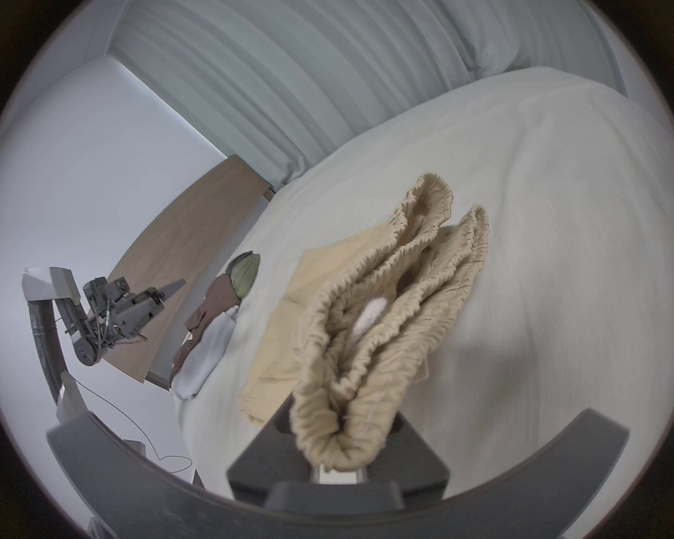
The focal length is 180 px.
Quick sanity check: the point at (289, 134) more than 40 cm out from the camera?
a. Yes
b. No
a
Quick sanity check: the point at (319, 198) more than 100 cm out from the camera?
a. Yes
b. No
b
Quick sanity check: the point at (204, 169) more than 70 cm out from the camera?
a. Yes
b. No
a
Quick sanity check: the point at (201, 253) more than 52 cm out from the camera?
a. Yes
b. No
a
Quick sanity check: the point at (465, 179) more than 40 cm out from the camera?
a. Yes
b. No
b
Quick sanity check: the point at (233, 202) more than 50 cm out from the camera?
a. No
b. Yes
b
